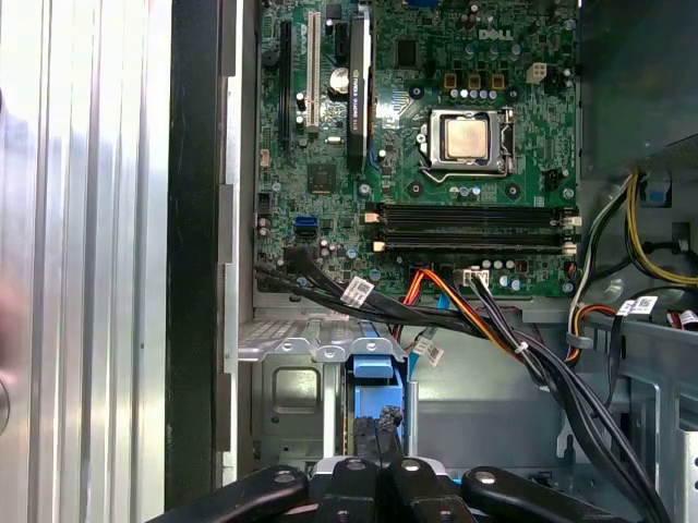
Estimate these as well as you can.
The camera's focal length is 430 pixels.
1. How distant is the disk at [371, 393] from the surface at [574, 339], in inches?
7.6 in
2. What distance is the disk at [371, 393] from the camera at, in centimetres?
18.5 cm
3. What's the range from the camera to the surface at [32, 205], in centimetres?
33.8 cm
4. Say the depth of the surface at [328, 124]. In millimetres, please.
325 mm
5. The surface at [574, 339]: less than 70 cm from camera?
yes
